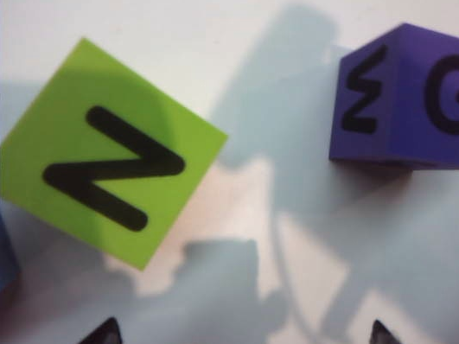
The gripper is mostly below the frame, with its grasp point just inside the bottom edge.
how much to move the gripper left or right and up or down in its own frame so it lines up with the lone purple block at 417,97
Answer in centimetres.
Shift 6.0 centimetres to the right and 3.3 centimetres up.
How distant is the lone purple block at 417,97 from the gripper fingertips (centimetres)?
Looks like 10.6 centimetres.
